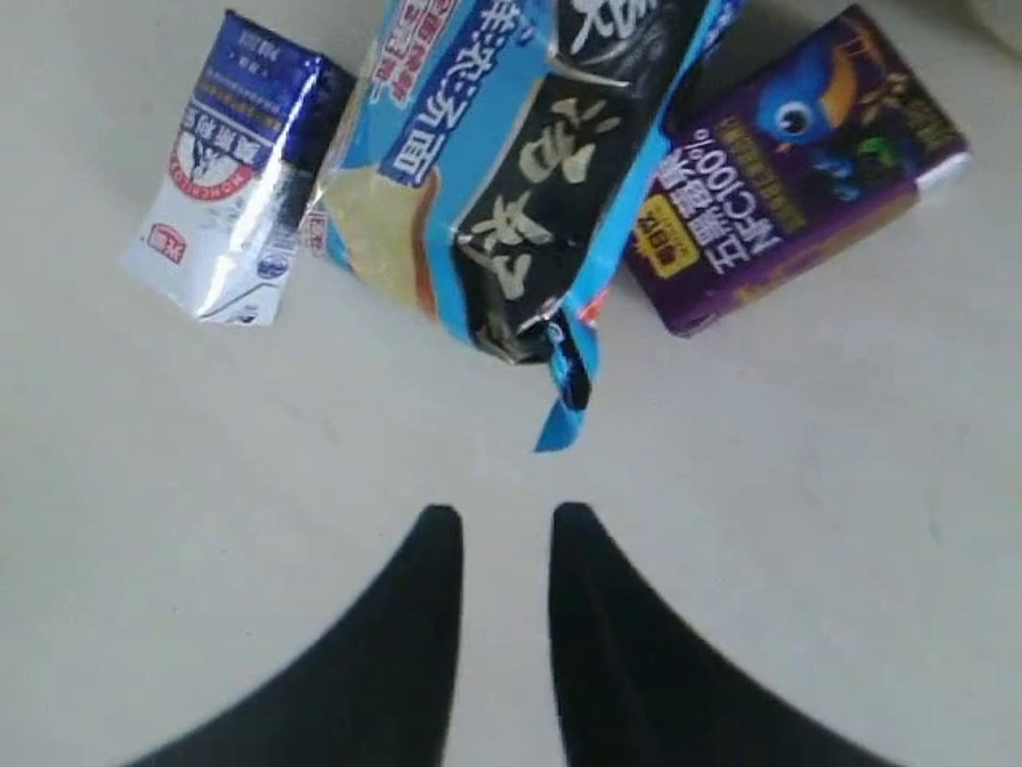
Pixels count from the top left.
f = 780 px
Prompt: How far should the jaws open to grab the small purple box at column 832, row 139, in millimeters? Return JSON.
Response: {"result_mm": 52}

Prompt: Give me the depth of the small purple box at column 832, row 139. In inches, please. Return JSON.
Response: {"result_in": 8.0}

